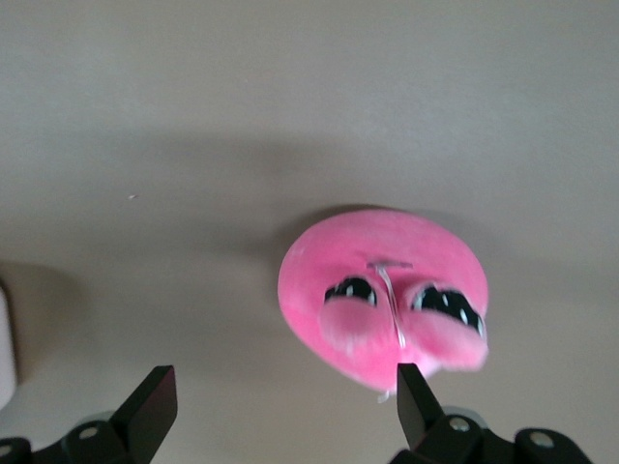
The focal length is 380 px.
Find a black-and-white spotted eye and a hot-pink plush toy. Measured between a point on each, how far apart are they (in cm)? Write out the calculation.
Black-and-white spotted eye: pixel (353, 287), depth ~ 24.3 cm
Hot-pink plush toy: pixel (381, 289), depth ~ 25.1 cm
Gap in the image plane ~ 2.0 cm
Depth gap = 25.1 - 24.3 = 0.8 cm
Distance = sqrt(gap in the image plane**2 + depth gap**2) = sqrt(2.0**2 + 0.8**2) = 2.2 cm
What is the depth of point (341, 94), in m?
0.366
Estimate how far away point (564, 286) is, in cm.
39.6
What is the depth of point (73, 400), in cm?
48.6
